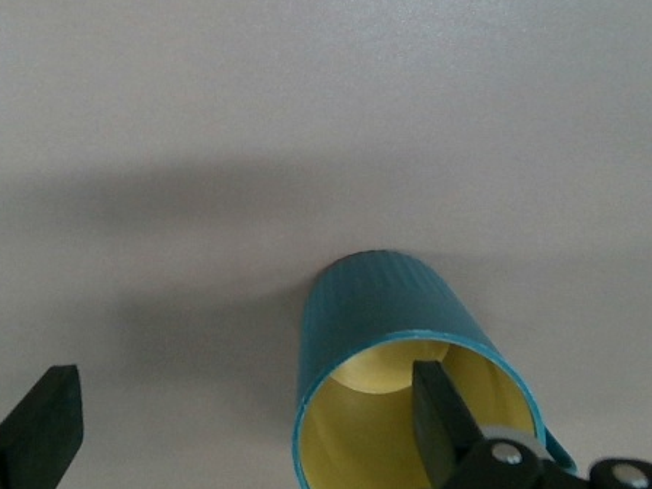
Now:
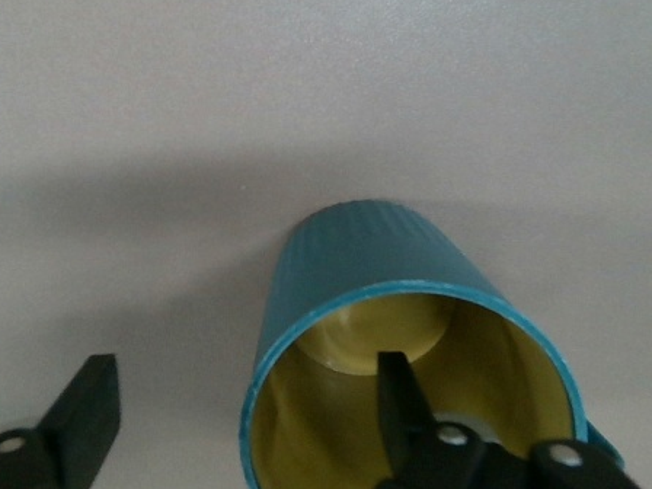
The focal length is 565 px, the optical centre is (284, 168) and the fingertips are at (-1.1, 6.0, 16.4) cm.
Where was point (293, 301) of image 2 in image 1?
[326, 344]
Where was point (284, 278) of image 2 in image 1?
[318, 323]
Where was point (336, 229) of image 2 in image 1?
[360, 280]
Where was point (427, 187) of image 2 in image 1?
[432, 236]
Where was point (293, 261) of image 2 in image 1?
[325, 308]
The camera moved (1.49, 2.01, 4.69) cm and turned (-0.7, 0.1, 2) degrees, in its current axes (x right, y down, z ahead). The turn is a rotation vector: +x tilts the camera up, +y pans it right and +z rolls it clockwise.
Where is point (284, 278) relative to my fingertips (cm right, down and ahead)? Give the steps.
Same point in image 1: (318, 323)
Lens distortion: small
Without the rotation = (318, 323) rotated by (0.7, -0.1, -2) degrees = (322, 314)
Shift in x = 322 − 284 = 38 px
Pixels from centre = 322 − 284 = 38 px
Depth = (focal length × move right − pixels from centre × move ahead) ÷ shift = (565 × 1.49 − 38 × 4.69) ÷ 38 = (841.85 − 178.22) ÷ 38 = 663.63 ÷ 38 = 17.5 cm
Right of the camera = (x − centre x) × depth ÷ focal length = (284 − 284) × 17.5 ÷ 565 = 0.0 cm
Down from the camera = (y − centre y) × depth ÷ focal length = (278 − 168) × 17.5 ÷ 565 = 3.4 cm
From the fingertips = (right, down, depth) − fingertips = (0.0, 3.4, 17.5) − (-1.1, 6.0, 16.4) = (1.1, -2.6, 1.1) cm
Between the fingers? no
